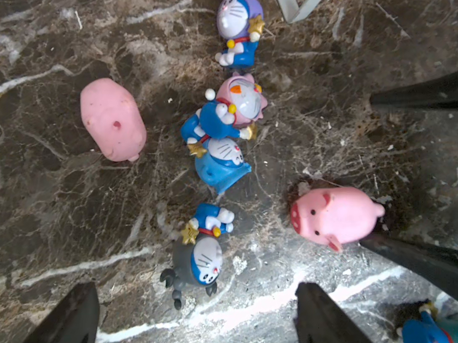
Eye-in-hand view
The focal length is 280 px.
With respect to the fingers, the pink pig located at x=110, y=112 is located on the left.
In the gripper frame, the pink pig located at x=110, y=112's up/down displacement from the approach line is 1.1 inches up.
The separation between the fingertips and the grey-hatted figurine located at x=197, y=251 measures 2.3 inches.
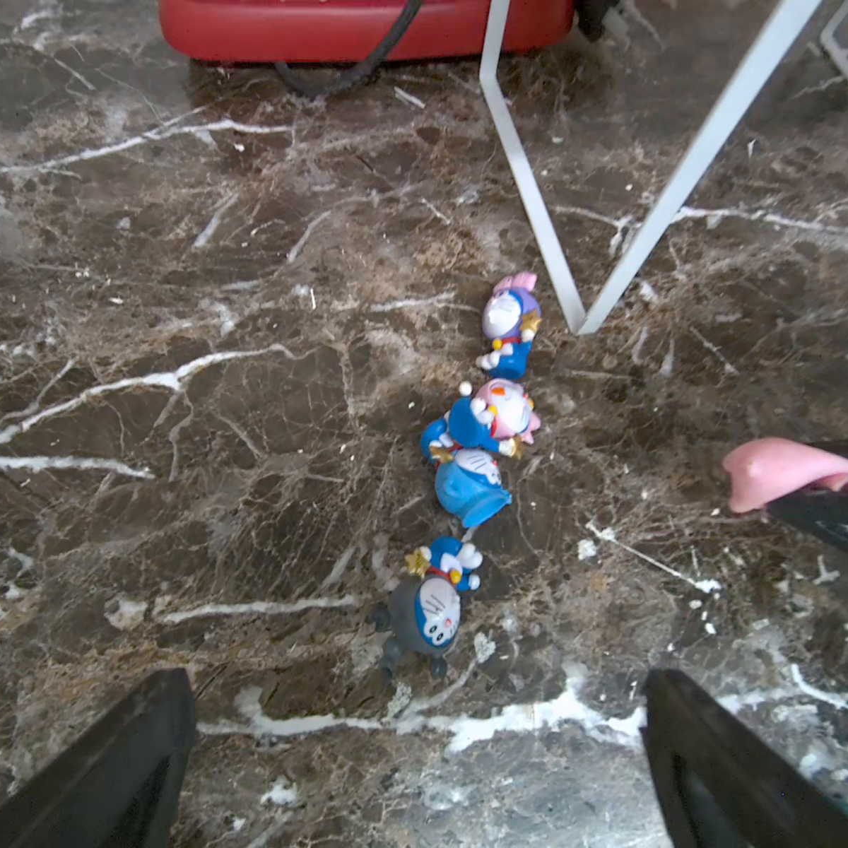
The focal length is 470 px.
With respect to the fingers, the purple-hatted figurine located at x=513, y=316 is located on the right.
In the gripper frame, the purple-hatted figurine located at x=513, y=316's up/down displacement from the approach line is 1.1 inches up.
